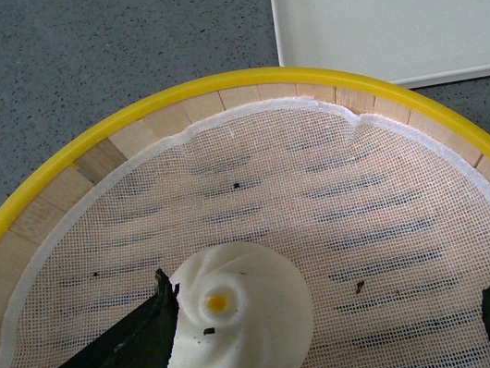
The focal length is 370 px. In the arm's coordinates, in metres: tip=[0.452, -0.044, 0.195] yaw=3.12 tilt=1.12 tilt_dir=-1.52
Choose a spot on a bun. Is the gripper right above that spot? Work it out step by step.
Bun: at (239, 323)
Going straight down, the gripper lands at: (330, 345)
Error right in the image ≈ -0.026 m
Error up in the image ≈ -0.003 m
Image right, in the arm's axes = (cos(yaw), sin(yaw)) = (cos(3.12), sin(3.12)) = (-1.000, 0.022)
Image up, in the arm's axes = (-sin(yaw), cos(yaw)) = (-0.022, -1.000)
Move = error right * image right + error up * image up = -0.026 * (-1.000, 0.022) + (-0.003) * (-0.022, -1.000) = (0.026, 0.002) m
Target = tip + move = (0.452, -0.044) + (0.026, 0.002) = (0.478, -0.042) m
Length of the move = sqrt(0.026^2 + 0.002^2) = 0.026 m
Lined up (within 0.02 m)? 0.026 >= 0.02, so no
